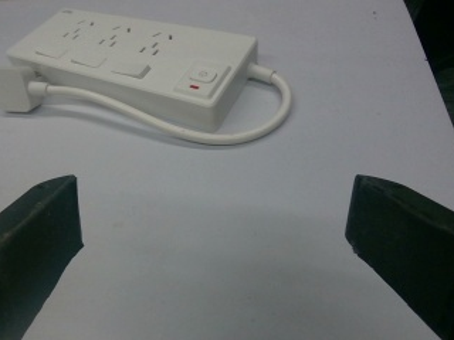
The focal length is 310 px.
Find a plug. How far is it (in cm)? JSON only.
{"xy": [7, 80], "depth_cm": 24.5}
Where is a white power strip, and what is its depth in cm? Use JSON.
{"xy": [168, 71], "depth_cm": 22.9}
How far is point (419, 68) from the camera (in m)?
0.234
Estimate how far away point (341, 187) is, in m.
0.181
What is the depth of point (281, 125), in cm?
21.6
